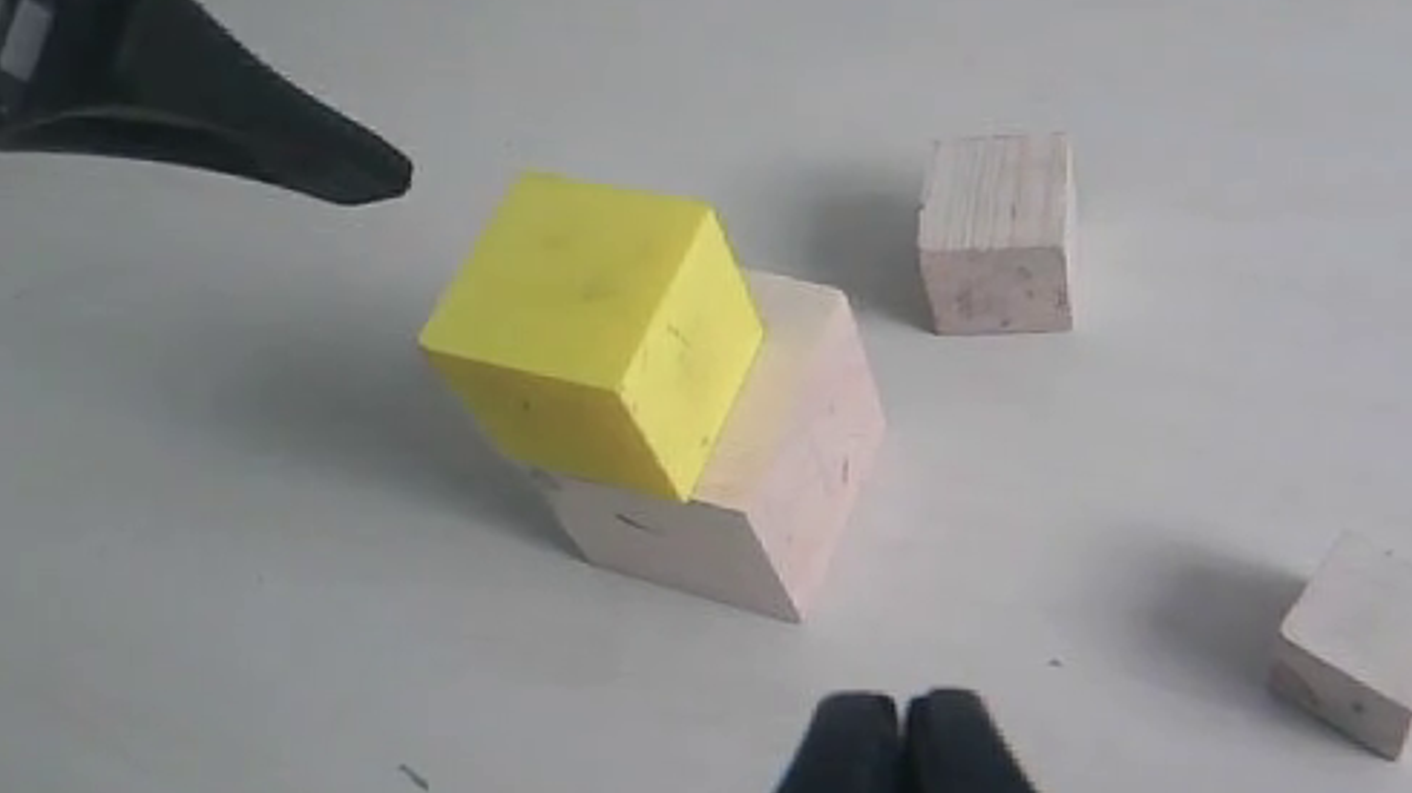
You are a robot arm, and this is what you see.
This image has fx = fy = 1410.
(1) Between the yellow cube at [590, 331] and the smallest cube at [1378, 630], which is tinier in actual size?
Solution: the smallest cube
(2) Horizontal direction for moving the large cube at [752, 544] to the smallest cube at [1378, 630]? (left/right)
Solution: right
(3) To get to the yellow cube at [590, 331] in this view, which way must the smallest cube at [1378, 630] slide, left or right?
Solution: left
